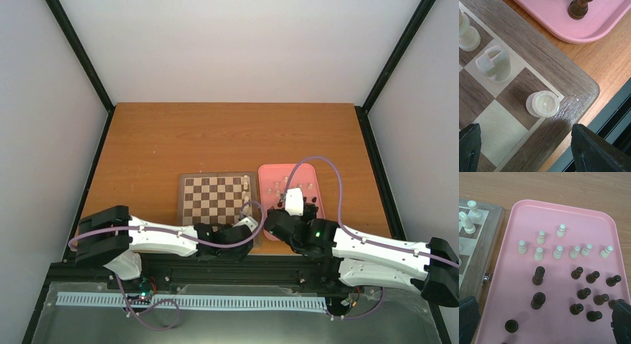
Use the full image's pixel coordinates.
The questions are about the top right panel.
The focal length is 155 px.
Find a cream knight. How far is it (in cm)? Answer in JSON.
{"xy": [494, 63], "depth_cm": 6.9}
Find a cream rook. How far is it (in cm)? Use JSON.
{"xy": [543, 104], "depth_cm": 7.4}
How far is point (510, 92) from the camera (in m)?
0.104
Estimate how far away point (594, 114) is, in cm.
12.8
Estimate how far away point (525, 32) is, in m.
0.112
